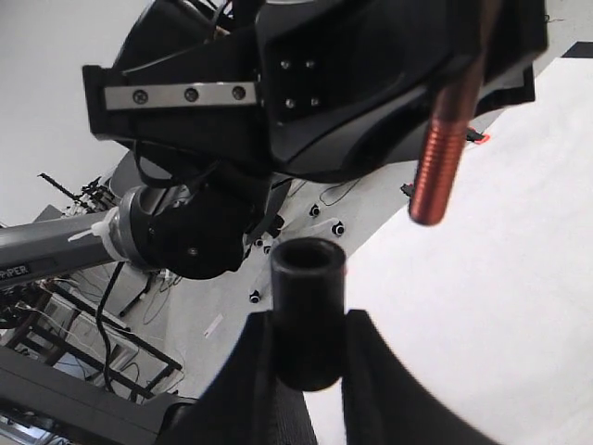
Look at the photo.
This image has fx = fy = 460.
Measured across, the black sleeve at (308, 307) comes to 1.6cm.
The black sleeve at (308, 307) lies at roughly 10.0cm from the camera.
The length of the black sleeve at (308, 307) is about 3.5cm.
